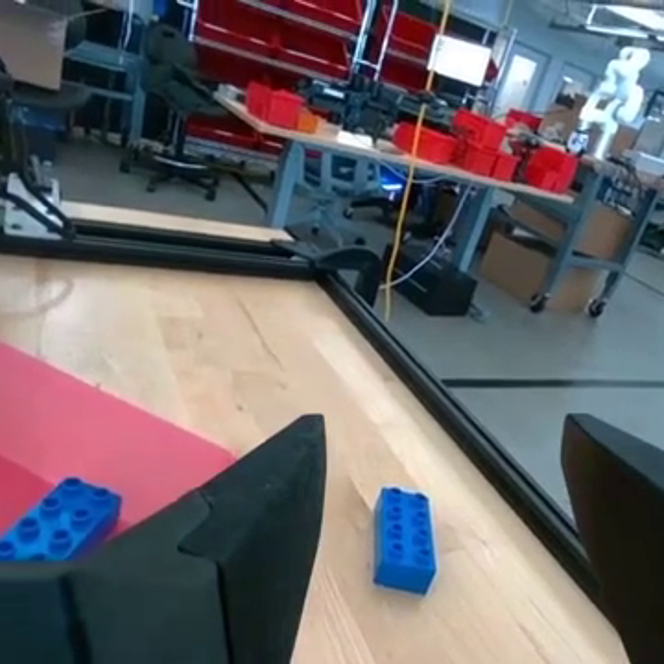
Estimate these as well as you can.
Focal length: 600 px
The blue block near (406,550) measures 0.032 meters across.
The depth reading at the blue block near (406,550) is 0.339 meters.
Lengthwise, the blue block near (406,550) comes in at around 0.061 meters.
